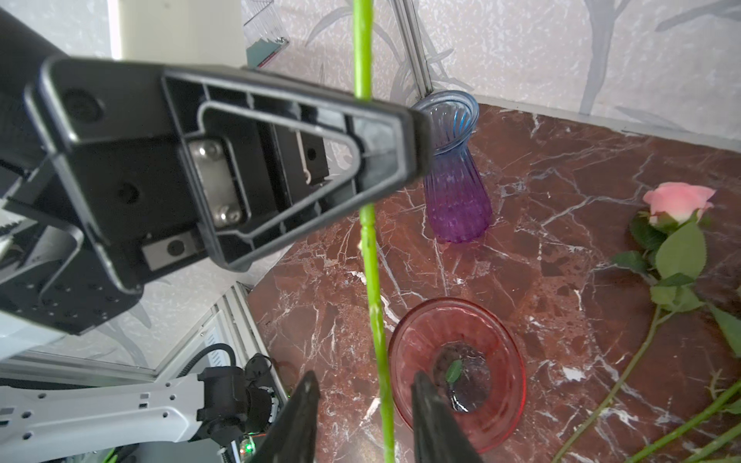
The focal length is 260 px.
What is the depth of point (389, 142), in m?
0.061
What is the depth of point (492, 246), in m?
0.441
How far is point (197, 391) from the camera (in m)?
0.357
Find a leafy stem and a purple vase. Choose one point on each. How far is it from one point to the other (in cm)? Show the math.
Leafy stem: at (657, 312), depth ≈ 30.8 cm
Purple vase: at (456, 198), depth ≈ 38.3 cm
Offset across the image ≈ 25.1 cm
Depth offset = 38.3 - 30.8 = 7.5 cm
Distance = sqrt(offset across the image^2 + depth offset^2) = sqrt(25.1^2 + 7.5^2) = 26.2 cm
